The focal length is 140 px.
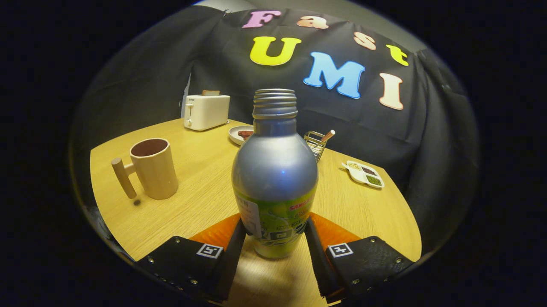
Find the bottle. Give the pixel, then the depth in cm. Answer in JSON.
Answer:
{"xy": [274, 171], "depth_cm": 7.7}

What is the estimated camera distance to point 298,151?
3.34 inches

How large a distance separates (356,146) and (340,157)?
0.243 meters

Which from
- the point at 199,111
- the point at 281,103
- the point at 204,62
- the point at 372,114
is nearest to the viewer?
the point at 281,103

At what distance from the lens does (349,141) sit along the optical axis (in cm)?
69.2

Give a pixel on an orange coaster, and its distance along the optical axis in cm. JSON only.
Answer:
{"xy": [222, 232], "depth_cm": 9.6}

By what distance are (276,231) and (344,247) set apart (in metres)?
0.054

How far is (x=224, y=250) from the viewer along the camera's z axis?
0.069 meters

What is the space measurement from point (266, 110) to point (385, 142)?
32.24 inches

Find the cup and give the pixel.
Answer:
(154,169)

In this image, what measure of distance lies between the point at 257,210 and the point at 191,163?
31.6 cm

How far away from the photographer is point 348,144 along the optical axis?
0.698 m

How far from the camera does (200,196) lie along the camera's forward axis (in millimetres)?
230

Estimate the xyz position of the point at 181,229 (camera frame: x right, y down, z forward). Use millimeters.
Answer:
(-149, 127, 154)

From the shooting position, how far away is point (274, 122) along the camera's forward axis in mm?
80

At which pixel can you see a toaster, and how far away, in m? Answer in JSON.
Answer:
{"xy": [206, 111], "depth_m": 0.521}

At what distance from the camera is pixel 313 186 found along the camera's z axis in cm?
9.1

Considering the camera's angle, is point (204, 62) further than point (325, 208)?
Yes

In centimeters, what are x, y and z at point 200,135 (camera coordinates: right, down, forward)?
(-30.3, -10.6, 49.2)

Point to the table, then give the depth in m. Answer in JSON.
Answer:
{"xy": [205, 187], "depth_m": 0.254}

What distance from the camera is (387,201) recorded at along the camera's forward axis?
300mm

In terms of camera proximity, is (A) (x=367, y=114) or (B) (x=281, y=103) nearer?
(B) (x=281, y=103)
